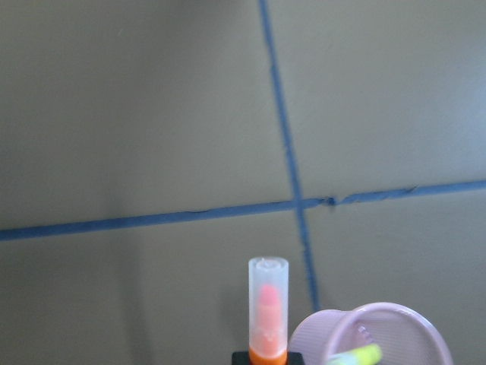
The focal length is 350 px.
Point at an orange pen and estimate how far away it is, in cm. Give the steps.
Pixel: (269, 271)
Edge pixels: (250, 311), (287, 311)
Size in pixels = 287 - 250 = 37 px
Real size ≈ 1.5 cm
Distance = focal length × real size / size in pixels = 350 × 1.5 / 37 = 14.2 cm
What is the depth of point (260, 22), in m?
0.435
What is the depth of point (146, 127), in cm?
36.7
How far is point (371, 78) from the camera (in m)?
0.431
